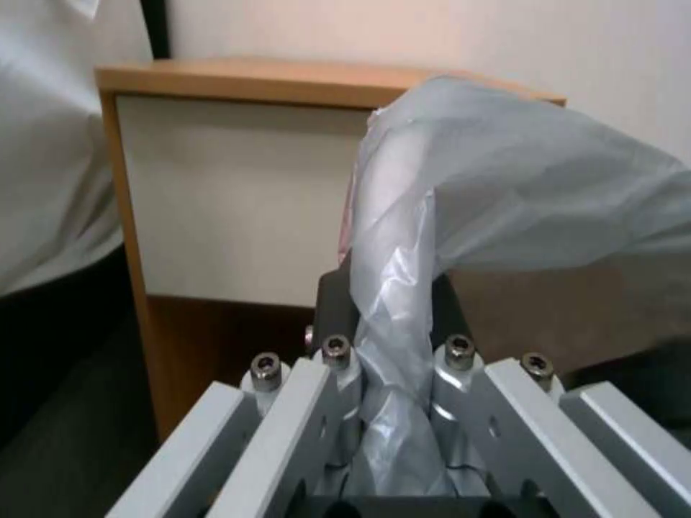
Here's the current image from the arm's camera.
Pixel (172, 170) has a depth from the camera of 12.4 inches.
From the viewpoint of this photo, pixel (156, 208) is 12.9 inches away.
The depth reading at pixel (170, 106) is 11.7 inches.
